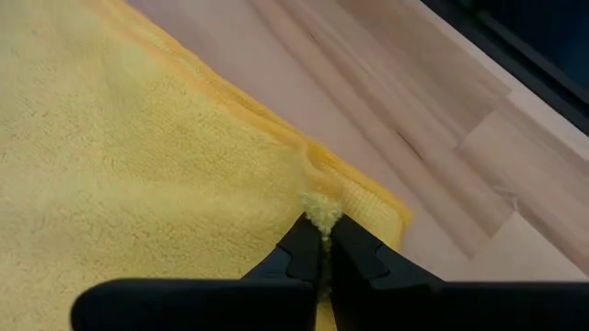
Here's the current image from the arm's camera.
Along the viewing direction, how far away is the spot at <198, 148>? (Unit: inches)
about 5.2 inches

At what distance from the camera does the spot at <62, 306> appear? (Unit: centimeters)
about 11.8 centimeters

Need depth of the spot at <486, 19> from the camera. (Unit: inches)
about 6.1 inches

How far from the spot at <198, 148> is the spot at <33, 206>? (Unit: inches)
about 2.9 inches

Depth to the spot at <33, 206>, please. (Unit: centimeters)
about 12.7 centimeters

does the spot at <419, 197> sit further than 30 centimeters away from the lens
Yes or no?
no

